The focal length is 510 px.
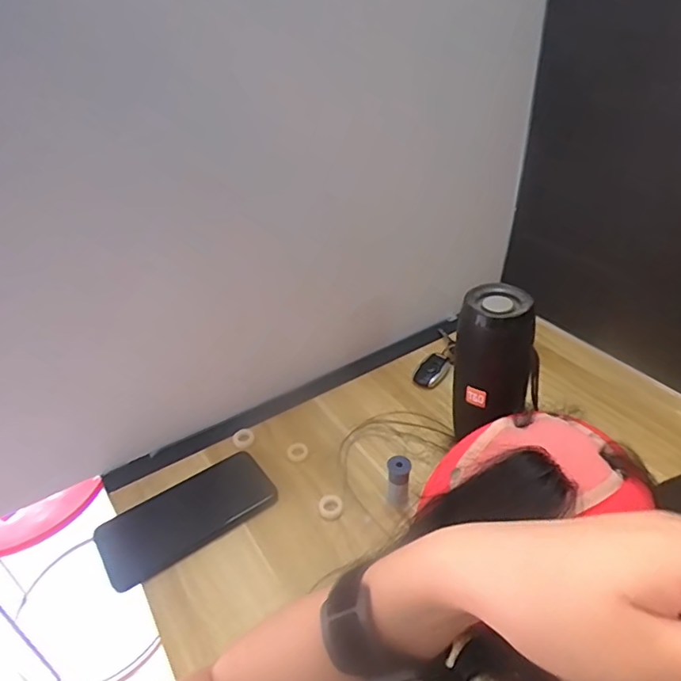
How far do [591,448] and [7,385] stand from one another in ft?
1.484

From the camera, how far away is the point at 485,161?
62.8 cm

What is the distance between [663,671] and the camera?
158 millimetres

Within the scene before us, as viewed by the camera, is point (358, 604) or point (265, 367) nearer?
point (358, 604)

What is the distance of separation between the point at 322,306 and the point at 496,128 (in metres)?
0.305

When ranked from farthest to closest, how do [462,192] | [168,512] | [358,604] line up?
[462,192]
[168,512]
[358,604]

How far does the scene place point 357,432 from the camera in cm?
57.7

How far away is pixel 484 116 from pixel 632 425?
1.285 ft

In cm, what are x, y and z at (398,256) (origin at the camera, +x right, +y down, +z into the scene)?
(7.1, -10.1, 61.5)

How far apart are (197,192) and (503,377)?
31.6cm

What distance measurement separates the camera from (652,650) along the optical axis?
160 millimetres

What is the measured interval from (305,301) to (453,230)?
235mm

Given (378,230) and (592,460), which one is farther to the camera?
(378,230)

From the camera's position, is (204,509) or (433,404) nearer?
(204,509)

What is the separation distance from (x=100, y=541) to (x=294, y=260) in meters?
0.318

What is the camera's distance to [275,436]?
1.886 ft

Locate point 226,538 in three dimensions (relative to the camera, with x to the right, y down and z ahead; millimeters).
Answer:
(-108, 186, 477)

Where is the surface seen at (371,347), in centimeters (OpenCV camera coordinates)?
(4.2, 0.9, 68.2)

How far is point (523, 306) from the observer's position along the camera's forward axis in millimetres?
448

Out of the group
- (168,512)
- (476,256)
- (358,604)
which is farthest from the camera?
(476,256)

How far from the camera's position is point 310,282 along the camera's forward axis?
0.532m

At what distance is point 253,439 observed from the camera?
1.889ft

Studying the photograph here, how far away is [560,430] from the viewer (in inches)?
15.78
